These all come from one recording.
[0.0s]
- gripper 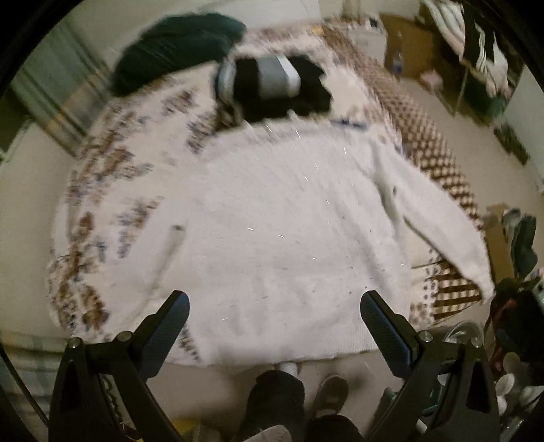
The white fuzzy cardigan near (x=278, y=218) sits 435mm from the camera.
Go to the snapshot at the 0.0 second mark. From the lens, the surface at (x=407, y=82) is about 1178mm away.
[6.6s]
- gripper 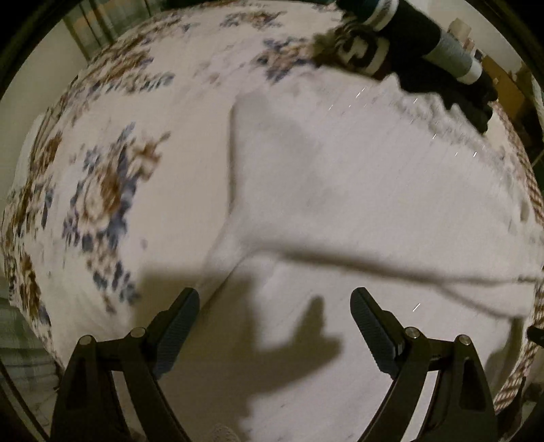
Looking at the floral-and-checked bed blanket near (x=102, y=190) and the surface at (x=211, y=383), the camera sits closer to the surface at (x=211, y=383).
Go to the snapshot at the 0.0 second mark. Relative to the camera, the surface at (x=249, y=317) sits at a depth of 383mm.
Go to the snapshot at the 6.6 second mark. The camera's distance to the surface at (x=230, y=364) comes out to 153mm.
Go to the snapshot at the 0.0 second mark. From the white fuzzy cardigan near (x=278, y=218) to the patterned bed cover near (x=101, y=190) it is 726mm.
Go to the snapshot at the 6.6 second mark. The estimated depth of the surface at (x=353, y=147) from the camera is 198mm.
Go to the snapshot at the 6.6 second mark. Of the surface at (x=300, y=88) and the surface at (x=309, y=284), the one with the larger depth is the surface at (x=300, y=88).
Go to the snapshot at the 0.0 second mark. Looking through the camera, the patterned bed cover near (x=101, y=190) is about 611mm away.
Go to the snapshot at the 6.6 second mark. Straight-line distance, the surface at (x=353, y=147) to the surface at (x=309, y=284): 147mm.
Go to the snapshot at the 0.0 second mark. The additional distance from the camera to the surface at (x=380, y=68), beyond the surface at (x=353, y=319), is 230mm.
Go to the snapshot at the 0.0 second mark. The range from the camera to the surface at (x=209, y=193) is 504mm.
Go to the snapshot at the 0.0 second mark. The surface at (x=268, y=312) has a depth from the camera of 379mm.
